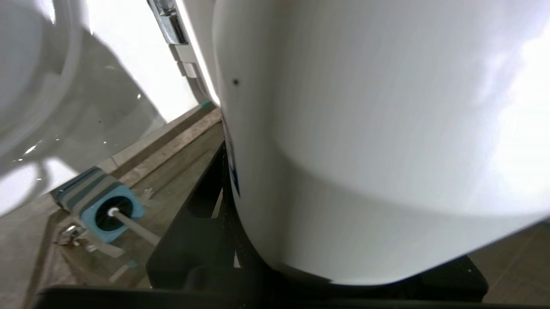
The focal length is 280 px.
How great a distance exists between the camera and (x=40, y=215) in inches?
24.30

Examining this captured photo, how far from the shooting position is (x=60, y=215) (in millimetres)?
633

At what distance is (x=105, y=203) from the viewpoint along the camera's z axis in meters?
0.556

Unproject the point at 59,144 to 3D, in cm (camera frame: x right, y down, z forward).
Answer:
(-20.2, -0.9, 25.7)

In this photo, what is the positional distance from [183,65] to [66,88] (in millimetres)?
116

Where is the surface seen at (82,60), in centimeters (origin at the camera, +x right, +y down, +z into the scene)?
(-17.7, -8.6, 25.1)

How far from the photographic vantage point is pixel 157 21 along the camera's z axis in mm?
289

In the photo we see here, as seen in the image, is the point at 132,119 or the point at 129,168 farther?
the point at 129,168

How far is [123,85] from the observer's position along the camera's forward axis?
284 millimetres

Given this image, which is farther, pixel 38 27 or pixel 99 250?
pixel 99 250

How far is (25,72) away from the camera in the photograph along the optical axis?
276 mm

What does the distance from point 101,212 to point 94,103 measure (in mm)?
378

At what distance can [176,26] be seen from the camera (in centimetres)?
28.5

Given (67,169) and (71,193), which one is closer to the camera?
(67,169)

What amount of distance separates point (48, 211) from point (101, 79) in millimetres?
546

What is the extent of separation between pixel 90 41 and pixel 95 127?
0.265ft

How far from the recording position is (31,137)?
0.241 meters

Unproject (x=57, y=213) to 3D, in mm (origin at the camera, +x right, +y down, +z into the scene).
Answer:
(-508, 139, 637)

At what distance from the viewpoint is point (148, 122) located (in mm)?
317

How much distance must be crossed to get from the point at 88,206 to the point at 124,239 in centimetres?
11.1

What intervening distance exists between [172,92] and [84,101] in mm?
93
